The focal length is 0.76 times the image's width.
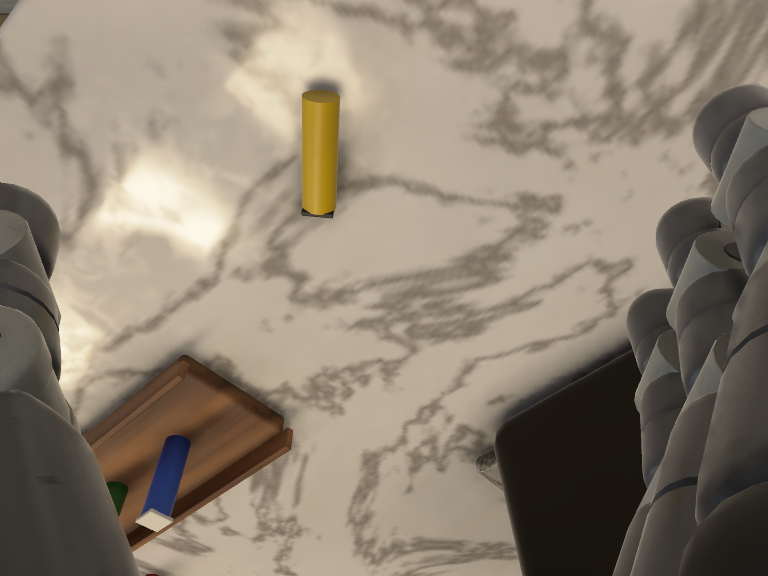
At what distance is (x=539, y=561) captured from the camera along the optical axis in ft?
1.589

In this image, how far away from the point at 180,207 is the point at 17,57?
0.465 ft

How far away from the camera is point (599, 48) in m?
0.400

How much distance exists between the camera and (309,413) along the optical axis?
2.002 ft

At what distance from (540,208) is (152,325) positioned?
35.4cm

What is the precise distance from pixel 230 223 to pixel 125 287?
0.117 meters

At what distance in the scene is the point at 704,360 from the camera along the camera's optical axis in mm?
114

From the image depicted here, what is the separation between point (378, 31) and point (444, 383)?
13.37 inches

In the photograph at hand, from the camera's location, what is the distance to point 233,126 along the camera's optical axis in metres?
0.424

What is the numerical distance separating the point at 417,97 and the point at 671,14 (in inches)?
6.87

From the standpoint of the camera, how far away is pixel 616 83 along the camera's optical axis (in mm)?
414

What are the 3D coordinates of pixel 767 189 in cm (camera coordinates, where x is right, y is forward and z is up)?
(6.6, 10.2, 1.7)

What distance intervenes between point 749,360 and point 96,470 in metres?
0.090

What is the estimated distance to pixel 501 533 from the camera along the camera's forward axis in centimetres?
76.1

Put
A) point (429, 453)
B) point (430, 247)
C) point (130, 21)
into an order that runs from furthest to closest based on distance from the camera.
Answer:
point (429, 453) > point (430, 247) > point (130, 21)

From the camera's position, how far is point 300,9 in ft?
1.242

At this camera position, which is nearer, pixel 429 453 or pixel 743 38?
pixel 743 38

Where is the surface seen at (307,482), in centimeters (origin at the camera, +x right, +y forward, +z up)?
(-8.9, 68.1, -22.5)

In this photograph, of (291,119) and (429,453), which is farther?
(429,453)

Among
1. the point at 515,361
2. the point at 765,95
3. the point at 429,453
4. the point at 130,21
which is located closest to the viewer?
the point at 765,95

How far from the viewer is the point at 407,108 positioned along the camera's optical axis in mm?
420

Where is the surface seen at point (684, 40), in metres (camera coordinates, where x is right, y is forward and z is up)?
(0.204, 0.398, 0.168)

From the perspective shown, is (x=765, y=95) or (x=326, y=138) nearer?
(x=765, y=95)
